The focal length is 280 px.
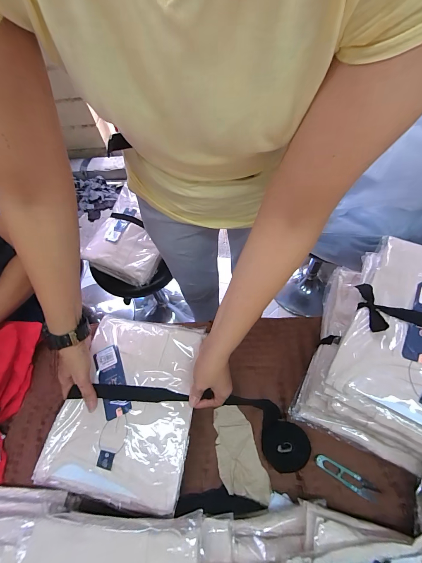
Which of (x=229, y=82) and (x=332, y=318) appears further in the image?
(x=332, y=318)

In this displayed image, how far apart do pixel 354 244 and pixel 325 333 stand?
1.130ft

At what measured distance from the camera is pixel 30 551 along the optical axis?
338 mm

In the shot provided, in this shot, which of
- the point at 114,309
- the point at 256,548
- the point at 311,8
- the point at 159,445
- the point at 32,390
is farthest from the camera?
the point at 114,309

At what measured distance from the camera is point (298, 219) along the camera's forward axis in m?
0.315

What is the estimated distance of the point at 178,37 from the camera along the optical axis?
0.598 feet

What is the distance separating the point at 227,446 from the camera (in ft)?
1.593

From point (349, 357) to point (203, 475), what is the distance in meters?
0.318

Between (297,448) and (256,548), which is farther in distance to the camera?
(297,448)

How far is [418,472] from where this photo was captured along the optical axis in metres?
0.405

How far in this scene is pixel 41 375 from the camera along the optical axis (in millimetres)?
573

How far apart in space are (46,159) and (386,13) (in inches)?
11.87

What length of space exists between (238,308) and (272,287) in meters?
0.055

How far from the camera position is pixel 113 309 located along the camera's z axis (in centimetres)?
121.4

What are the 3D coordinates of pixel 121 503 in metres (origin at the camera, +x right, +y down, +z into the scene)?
(-0.136, 0.336, 0.418)

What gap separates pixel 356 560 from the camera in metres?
0.318

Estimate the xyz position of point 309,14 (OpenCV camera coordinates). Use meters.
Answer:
(0.059, -0.161, 0.166)

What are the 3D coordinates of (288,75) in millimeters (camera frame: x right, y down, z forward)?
(56, -150, 201)

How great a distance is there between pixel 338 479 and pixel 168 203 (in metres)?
0.533

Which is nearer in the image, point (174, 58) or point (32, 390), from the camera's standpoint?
point (174, 58)

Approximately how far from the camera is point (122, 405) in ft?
1.483

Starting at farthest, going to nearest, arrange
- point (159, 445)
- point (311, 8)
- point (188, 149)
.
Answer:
point (159, 445) > point (188, 149) > point (311, 8)

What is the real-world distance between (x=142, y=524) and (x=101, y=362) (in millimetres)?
249
